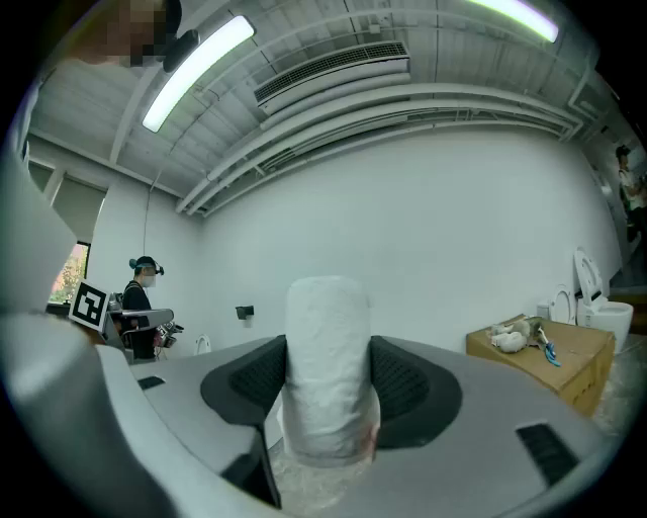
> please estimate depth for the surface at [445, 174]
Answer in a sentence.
The surface at [445, 174] sits about 1.06 m away.
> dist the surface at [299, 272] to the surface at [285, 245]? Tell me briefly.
Estimated: 0.33 m.
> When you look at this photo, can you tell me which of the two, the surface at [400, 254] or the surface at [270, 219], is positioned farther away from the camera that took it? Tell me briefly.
Farther: the surface at [270, 219]
